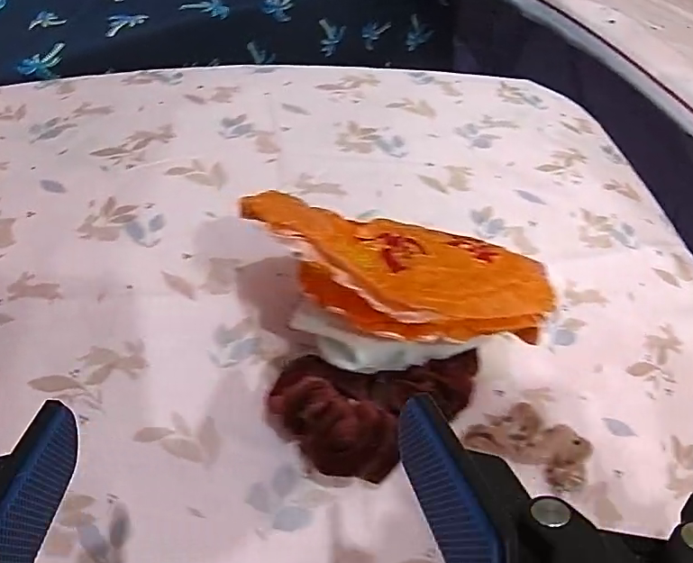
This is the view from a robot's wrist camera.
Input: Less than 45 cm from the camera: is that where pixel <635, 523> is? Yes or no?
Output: yes
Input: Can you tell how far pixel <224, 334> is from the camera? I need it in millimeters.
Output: 244 mm
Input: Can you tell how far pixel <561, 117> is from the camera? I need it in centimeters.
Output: 41.9 cm
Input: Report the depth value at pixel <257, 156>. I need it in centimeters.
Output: 32.1 cm
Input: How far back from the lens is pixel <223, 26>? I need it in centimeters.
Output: 52.0 cm
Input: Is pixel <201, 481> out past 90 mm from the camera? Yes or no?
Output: yes
